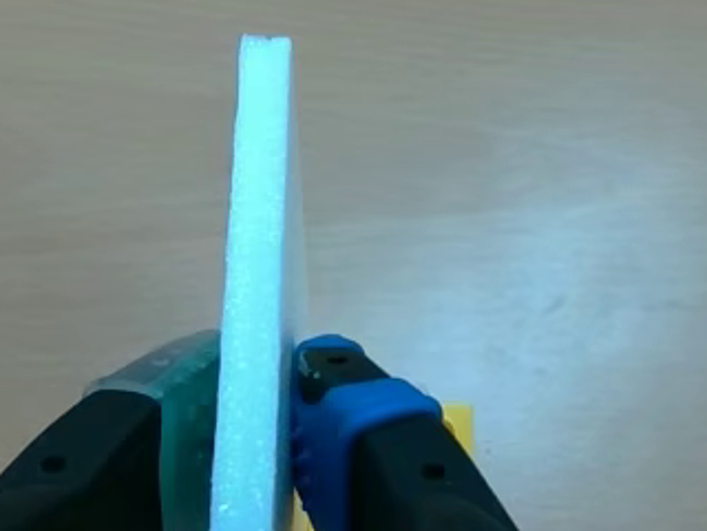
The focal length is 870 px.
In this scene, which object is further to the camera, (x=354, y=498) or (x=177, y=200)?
(x=177, y=200)

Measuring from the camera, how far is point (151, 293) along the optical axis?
0.211 metres

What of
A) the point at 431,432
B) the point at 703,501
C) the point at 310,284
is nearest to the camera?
the point at 431,432

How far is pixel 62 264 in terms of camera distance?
0.214 m

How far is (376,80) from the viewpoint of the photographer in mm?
242

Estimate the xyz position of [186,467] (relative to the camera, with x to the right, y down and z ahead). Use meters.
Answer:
(-0.021, 0.025, 0.106)

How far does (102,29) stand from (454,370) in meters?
0.138

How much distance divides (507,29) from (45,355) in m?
0.153

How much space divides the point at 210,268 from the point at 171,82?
0.058m

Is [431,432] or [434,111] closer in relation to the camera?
[431,432]

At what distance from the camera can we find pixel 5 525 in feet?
0.242

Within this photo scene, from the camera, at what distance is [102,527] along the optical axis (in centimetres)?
8.6

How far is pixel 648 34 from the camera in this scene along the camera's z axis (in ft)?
0.828

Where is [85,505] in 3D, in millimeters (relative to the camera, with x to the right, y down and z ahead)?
(-26, 23, 82)

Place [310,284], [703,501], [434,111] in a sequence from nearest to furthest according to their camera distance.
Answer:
[703,501] → [310,284] → [434,111]

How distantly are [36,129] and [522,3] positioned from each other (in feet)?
0.460

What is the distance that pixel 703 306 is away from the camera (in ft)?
0.696

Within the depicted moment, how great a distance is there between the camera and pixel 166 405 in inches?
4.00

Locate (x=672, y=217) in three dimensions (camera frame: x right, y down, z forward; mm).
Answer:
(82, -12, 224)

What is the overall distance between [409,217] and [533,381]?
0.171ft

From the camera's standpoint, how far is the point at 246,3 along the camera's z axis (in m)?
0.254

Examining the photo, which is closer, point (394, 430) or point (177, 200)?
point (394, 430)

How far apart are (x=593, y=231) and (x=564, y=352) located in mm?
35
